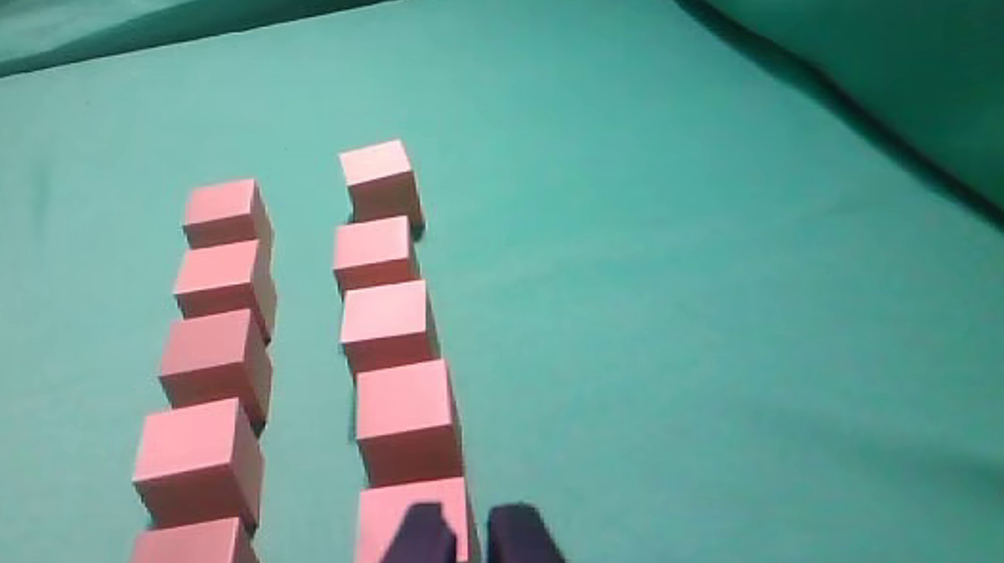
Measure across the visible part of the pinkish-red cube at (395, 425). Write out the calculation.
Real size ≈ 3.0 cm
Edges: (357, 432), (457, 415)
Size in the image = √((457 − 357)² + (432 − 415)²) = 101 px
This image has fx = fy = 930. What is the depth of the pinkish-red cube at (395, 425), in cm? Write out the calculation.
Depth = focal length × real size / size in the image = 930 × 3.0 / 101 = 27.6 cm
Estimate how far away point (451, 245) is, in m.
0.39
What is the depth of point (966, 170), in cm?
36.9
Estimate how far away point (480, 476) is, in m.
0.29
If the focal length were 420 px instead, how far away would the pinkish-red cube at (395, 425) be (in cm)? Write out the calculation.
Depth = focal length × real size / size in the image = 420 × 3.0 / 101 = 12.5 cm
